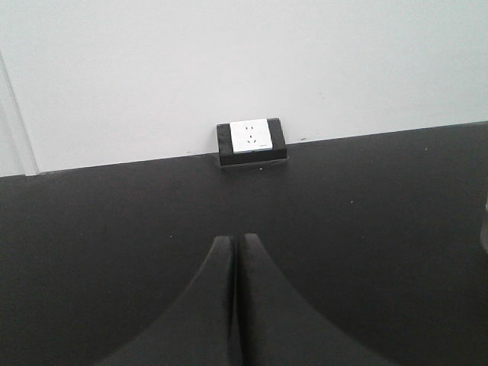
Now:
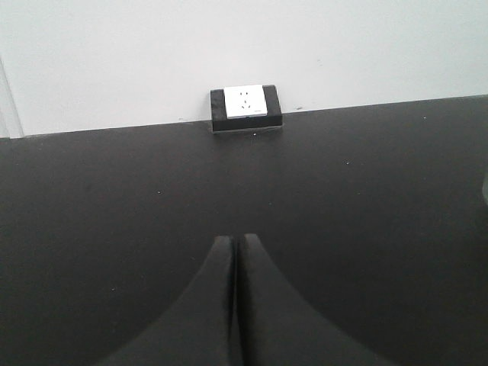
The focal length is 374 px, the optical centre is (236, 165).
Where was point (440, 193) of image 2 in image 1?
[439, 232]
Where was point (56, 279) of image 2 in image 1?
[79, 329]
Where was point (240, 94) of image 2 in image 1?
[246, 128]
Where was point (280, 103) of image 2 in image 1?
[285, 135]
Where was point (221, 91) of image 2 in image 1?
[227, 125]
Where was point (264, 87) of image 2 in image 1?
[269, 120]
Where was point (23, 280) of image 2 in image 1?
[48, 330]
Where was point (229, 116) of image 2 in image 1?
[235, 151]
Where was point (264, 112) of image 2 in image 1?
[270, 146]
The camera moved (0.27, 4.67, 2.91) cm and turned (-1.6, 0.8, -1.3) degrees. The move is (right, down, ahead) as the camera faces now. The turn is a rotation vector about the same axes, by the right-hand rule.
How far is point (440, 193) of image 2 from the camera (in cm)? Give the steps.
Same point in image 1: (439, 232)
Lens distortion: small
Corrected for the turn = (439, 232) rotated by (1.6, -0.8, 1.3) degrees = (430, 225)
Parallax in y = 225 − 193 = 32 px
Pixels from centre = 225 − 165 = 60 px
Depth = (focal length × move down − pixels from centre × move ahead) ÷ parallax = (374 × 4.67 − 60 × 2.91) ÷ 32 = (1746.58 − 174.6) ÷ 32 = 1571.98 ÷ 32 = 49.1 cm
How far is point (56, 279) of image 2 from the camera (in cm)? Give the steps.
Same point in image 1: (79, 329)
Lens distortion: small
Corrected for the turn = (79, 329) rotated by (1.6, -0.8, 1.3) degrees = (71, 314)
Parallax in y = 314 − 279 = 35 px
Pixels from centre = 314 − 165 = 149 px
Depth = (focal length × move down − pixels from centre × move ahead) ÷ parallax = (374 × 4.67 − 149 × 2.91) ÷ 35 = (1746.58 − 433.59) ÷ 35 = 1312.99 ÷ 35 = 37.5 cm
